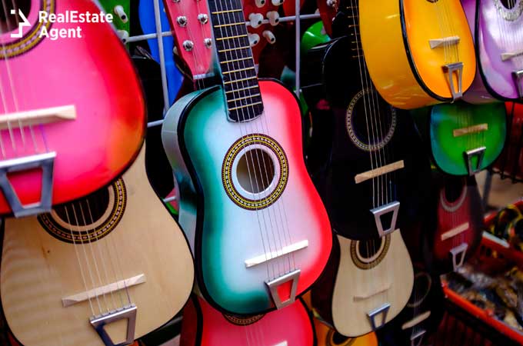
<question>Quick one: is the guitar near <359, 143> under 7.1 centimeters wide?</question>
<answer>No</answer>
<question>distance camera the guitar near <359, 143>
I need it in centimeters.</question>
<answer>77.6 centimeters.</answer>
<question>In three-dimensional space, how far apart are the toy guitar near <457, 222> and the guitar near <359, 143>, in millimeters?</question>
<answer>It comes to 329 millimeters.</answer>
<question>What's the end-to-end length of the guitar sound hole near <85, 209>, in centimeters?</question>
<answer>About 5.5 centimeters, I think.</answer>
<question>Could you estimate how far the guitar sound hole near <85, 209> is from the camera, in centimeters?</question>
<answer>I'd say 60.0 centimeters.</answer>
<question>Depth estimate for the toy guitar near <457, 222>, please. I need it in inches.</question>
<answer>39.1 inches from the camera.</answer>
